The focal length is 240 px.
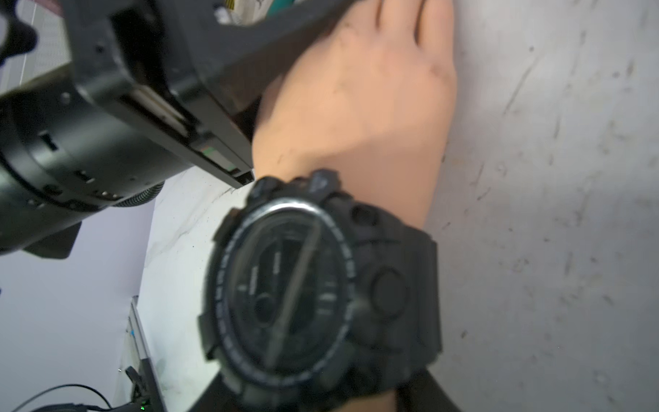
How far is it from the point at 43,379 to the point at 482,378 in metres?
0.795

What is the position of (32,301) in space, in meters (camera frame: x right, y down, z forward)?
(-0.572, 0.172, 0.452)

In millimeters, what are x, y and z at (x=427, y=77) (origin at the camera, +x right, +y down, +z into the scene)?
(34, -42, 84)

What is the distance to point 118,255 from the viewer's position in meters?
0.528

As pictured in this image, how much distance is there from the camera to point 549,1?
86 millimetres

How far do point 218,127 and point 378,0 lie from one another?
0.074m

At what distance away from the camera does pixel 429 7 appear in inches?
3.73

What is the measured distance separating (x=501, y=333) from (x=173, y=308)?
393 mm

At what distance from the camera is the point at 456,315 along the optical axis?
0.326 feet

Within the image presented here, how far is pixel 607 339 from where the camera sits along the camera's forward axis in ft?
0.241

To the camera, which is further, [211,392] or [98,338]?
[98,338]

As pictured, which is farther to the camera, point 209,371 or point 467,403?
point 209,371

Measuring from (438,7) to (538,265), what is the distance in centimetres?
9.4

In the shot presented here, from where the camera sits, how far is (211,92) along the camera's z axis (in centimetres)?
7.6

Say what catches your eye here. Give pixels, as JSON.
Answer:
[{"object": "watch", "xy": [315, 286]}]

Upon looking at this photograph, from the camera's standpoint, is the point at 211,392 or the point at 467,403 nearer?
the point at 211,392

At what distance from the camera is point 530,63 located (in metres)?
0.087

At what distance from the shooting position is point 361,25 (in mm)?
84
